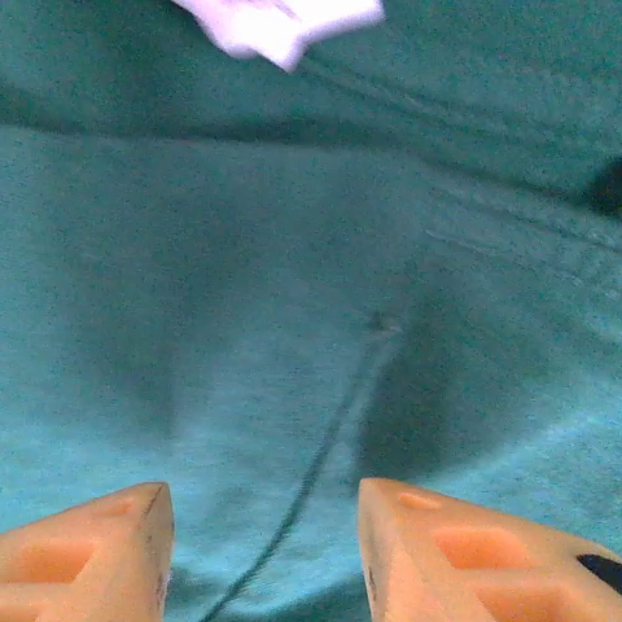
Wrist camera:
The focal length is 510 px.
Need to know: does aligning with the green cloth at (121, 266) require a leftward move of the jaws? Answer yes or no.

yes

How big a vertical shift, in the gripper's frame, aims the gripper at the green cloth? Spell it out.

up: four centimetres

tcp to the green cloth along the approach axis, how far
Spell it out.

two centimetres

